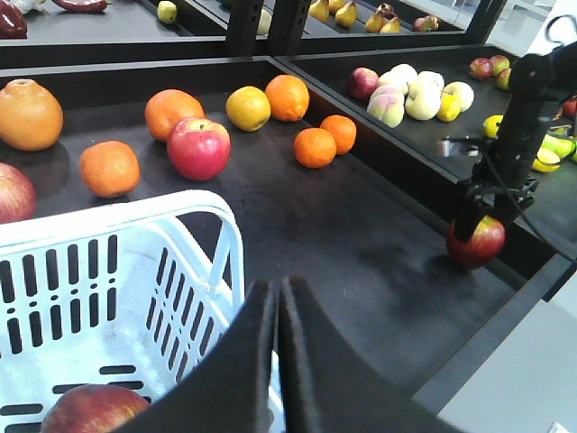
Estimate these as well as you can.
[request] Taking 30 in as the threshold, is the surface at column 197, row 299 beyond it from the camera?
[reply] no
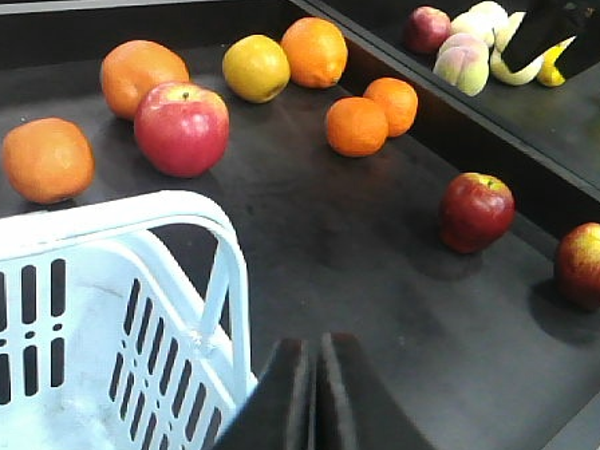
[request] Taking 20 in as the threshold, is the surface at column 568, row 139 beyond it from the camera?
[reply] yes
